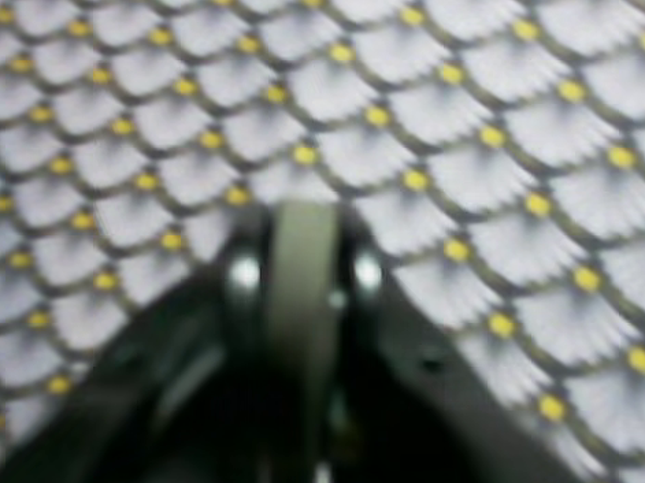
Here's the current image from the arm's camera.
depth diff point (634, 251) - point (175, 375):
14.0 cm.
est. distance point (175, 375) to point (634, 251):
17.7 cm.
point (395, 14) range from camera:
27.2 cm.
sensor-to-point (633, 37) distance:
24.6 cm.
